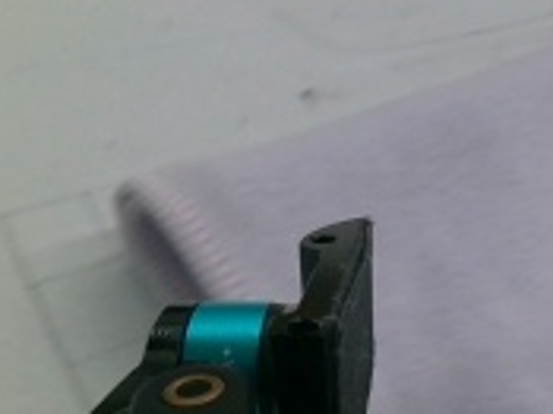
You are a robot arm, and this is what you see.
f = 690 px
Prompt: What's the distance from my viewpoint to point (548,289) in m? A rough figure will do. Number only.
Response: 0.18

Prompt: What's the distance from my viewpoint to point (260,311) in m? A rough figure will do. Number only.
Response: 0.08

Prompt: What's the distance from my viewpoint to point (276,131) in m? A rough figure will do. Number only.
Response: 0.22

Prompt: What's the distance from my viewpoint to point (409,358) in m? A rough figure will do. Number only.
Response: 0.16

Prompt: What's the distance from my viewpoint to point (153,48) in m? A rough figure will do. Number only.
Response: 0.24

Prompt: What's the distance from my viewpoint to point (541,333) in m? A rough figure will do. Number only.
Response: 0.17

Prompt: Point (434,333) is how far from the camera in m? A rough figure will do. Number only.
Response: 0.17

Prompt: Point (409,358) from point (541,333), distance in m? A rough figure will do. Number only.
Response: 0.04

